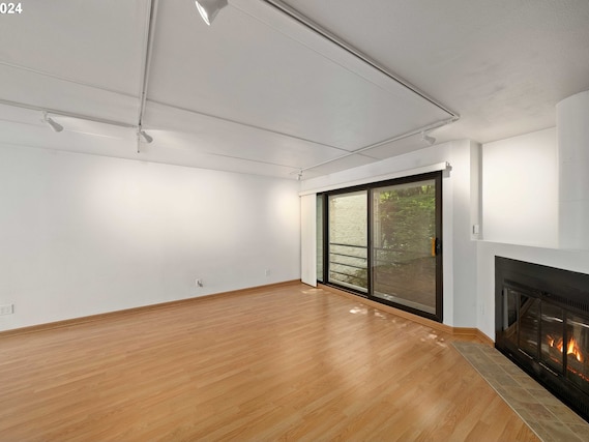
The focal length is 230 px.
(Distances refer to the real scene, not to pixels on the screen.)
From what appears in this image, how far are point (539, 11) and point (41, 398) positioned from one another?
4.38 metres

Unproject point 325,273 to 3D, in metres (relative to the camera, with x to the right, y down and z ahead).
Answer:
(0.78, 1.26, 5.44)

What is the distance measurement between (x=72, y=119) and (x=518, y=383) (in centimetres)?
505

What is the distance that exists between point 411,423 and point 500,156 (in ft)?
10.4

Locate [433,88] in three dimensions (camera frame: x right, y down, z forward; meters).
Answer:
(1.15, -1.08, 1.81)

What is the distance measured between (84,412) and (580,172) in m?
4.50

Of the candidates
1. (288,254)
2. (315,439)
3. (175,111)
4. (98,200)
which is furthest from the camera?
(288,254)

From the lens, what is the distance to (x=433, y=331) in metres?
3.04

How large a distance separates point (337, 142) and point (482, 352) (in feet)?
10.1

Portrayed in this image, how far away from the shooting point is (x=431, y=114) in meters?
2.23

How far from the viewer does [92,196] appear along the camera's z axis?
3.83 meters

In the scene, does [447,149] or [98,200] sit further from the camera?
[98,200]

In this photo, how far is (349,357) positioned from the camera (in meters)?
2.48

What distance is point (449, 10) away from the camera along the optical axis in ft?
3.67

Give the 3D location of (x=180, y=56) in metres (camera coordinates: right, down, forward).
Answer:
(-0.73, -1.07, 1.54)

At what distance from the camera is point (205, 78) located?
1.76m

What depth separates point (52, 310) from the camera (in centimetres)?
356

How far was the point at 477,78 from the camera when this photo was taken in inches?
64.7

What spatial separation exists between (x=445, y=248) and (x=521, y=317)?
1.05 m

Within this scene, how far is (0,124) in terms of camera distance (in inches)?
107

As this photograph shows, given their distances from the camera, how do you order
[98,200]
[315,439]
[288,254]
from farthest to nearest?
1. [288,254]
2. [98,200]
3. [315,439]

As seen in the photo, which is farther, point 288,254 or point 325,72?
point 288,254

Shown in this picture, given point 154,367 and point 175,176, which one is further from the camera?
point 175,176
